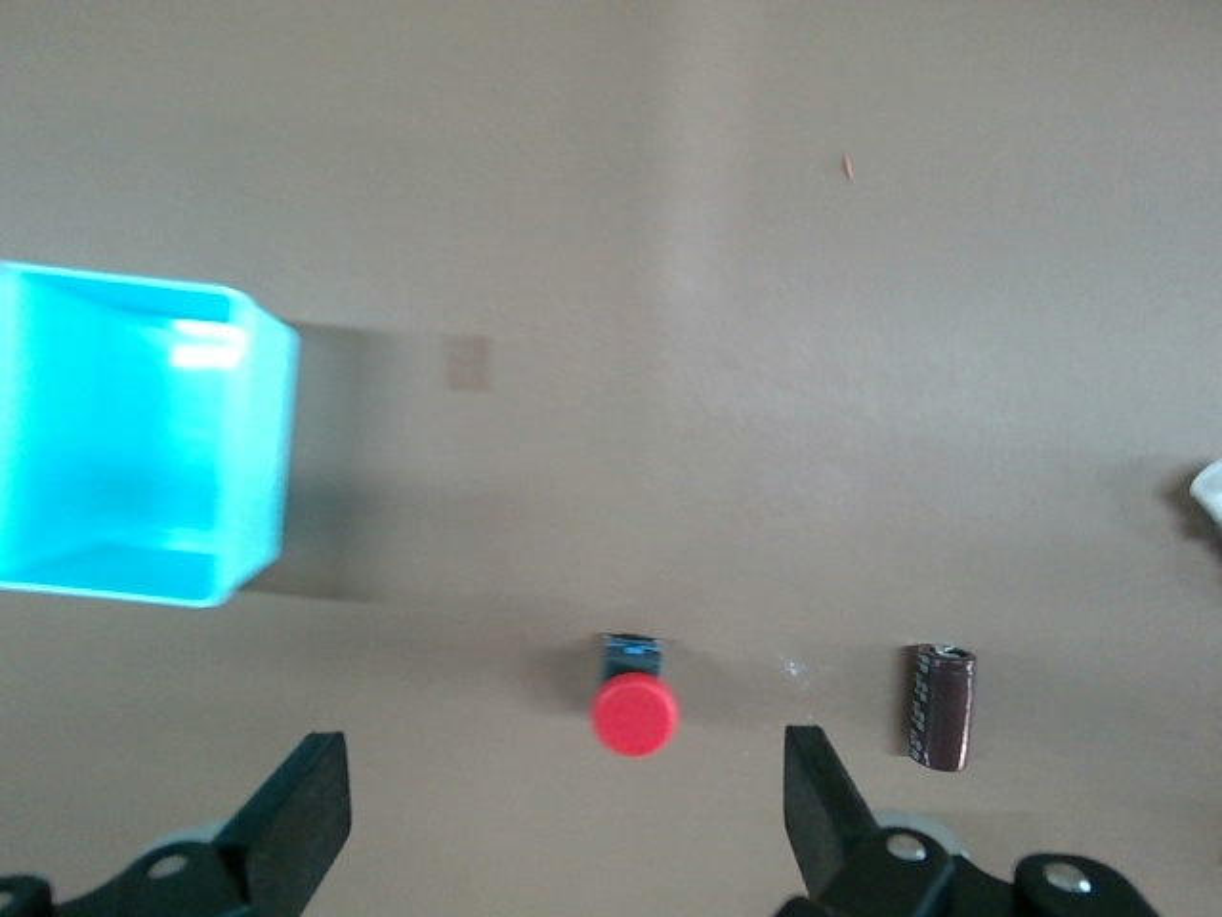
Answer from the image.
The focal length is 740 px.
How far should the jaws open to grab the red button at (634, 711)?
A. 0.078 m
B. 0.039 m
B
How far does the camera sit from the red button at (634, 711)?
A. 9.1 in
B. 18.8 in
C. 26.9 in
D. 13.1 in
D
